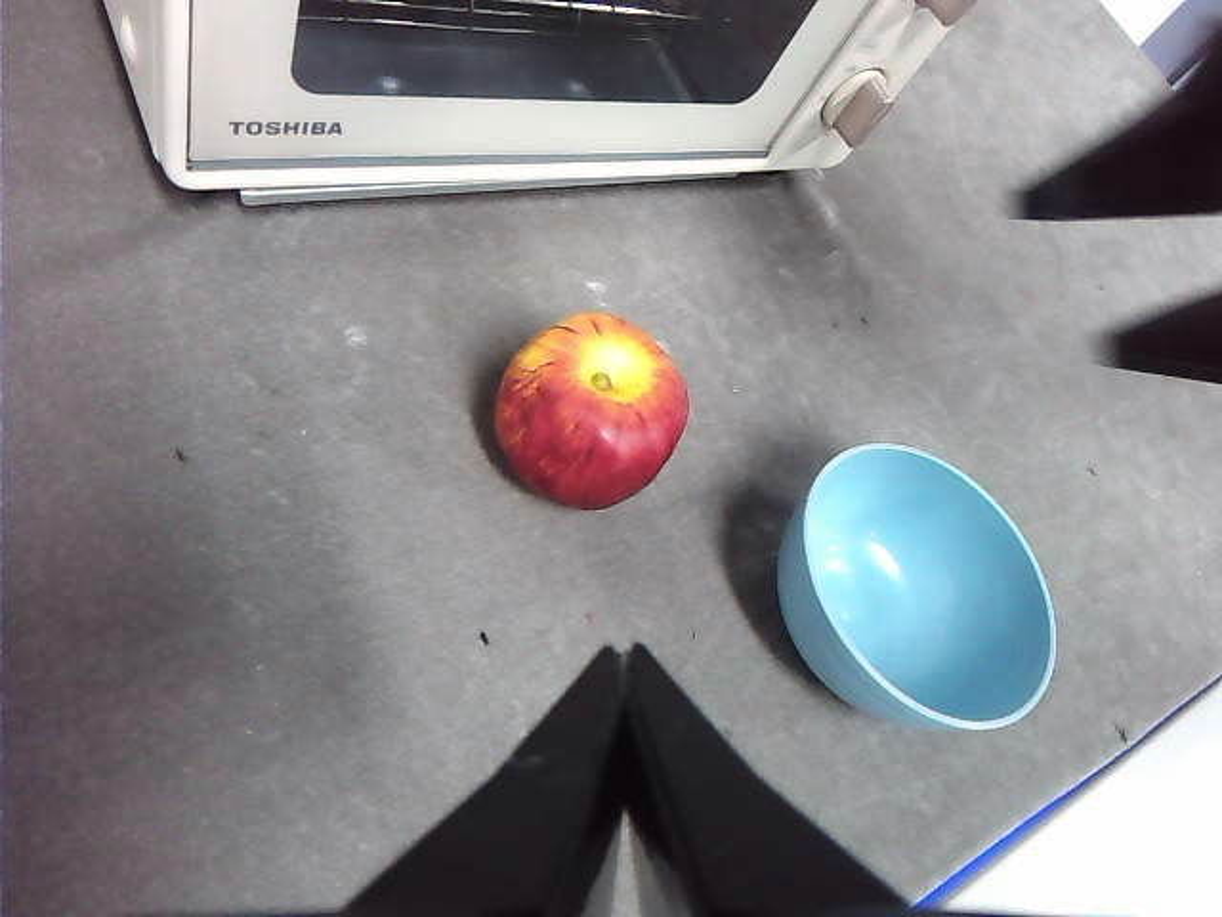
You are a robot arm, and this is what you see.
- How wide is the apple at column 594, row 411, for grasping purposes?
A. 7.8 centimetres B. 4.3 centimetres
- A.
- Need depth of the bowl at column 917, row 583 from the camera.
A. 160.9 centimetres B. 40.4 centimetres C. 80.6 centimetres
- B.
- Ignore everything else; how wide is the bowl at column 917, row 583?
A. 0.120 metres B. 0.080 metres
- A.
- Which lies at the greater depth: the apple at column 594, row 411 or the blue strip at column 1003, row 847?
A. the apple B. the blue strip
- B.
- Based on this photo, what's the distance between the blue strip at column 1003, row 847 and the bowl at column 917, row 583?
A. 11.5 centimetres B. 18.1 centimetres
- A.
